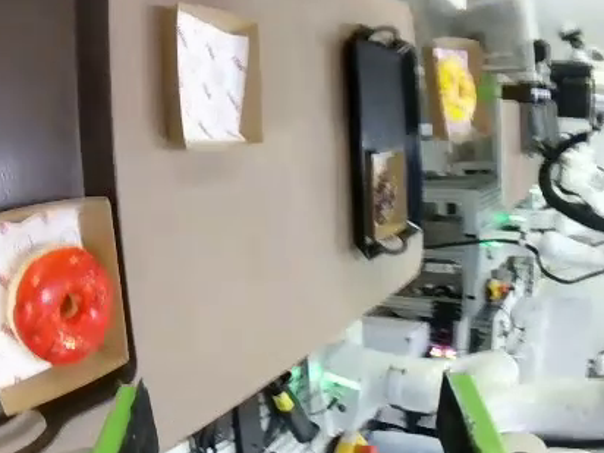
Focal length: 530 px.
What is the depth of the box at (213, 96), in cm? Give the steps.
Real span ≈ 15.3 cm
Edge pixels: (210, 8), (215, 148)
Apparent span = √((215 − 210)² + (148 − 8)²) = 140 px
Depth = focal length × real span / apparent span = 530 × 15.3 / 140 = 57.9 cm
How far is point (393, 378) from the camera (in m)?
1.031
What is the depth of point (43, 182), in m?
0.397
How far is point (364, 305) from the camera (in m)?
0.909
